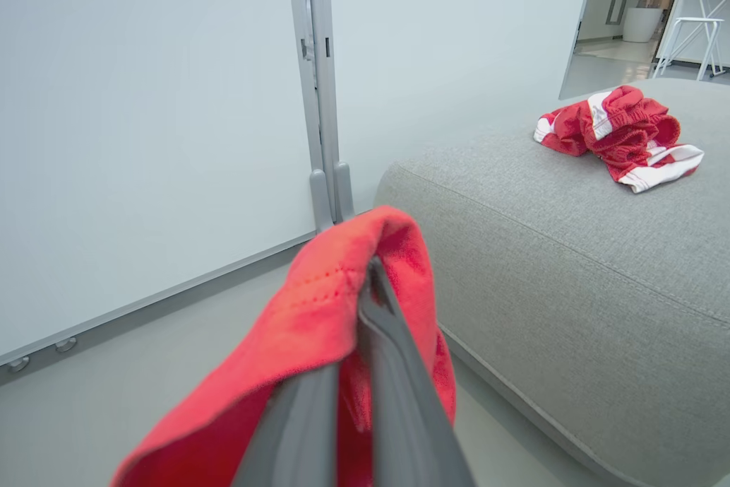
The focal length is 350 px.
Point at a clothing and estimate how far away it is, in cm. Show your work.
Position in the image: (617, 124)
Edge pixels: (607, 165), (643, 95)
Span in pixels = √((643 - 607)² + (165 - 95)²) = 79 px
Actual span ≈ 9.4 cm
Depth = focal length · actual span / span in pixels = 350 · 9.4 / 79 = 41.6 cm
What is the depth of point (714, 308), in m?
0.288
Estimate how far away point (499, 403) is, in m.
0.563
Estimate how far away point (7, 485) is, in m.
0.485
